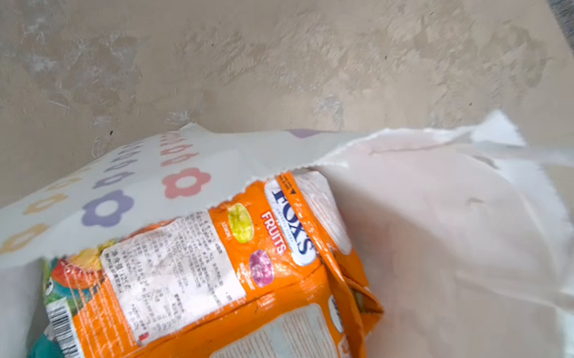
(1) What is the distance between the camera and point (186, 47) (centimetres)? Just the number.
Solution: 35
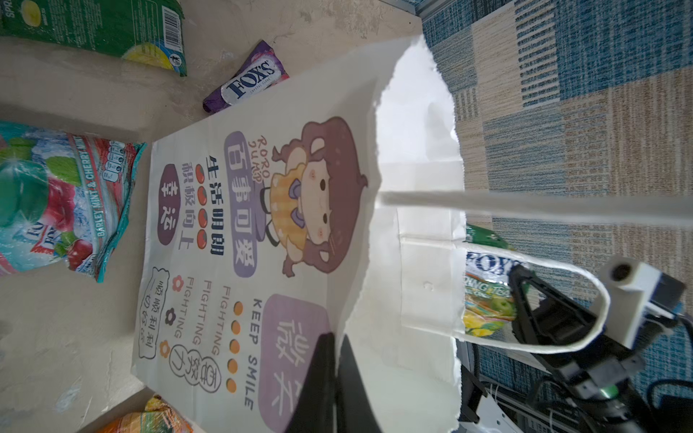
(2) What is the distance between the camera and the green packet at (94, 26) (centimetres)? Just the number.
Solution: 23
